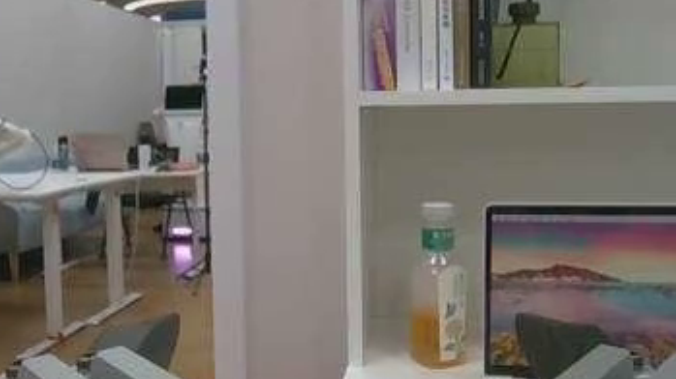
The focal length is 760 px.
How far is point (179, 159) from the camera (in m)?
5.583
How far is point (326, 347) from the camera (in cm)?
121.1
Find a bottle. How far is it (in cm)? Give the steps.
Pixel: (438, 285)
Edge pixels: (438, 204), (438, 366)
Size in the image = 366 - 204 = 162 px
Physical size ≈ 20.0 cm
Depth = focal length · physical size / size in the image = 760 · 20.0 / 162 = 93.8 cm
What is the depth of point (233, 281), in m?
1.219
